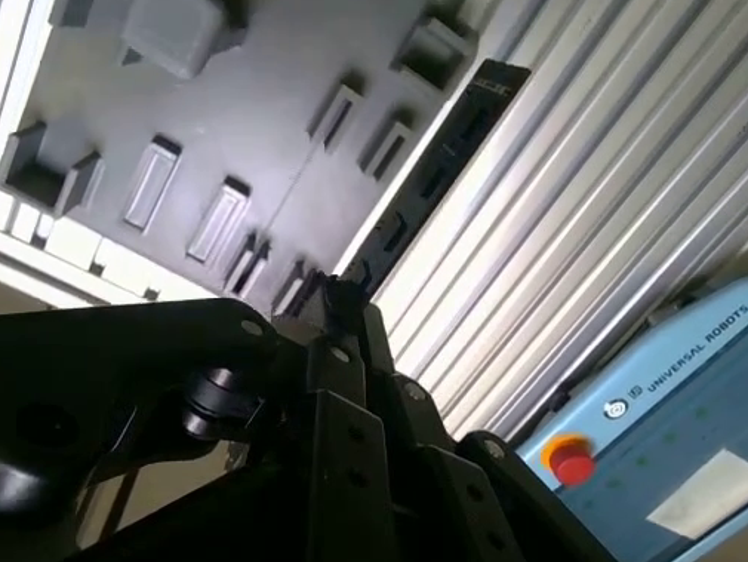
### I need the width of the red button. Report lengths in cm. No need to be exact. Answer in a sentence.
The real width of the red button is roughly 3 centimetres.

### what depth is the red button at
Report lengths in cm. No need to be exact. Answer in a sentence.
Looking through the camera, the red button is about 41 centimetres away.

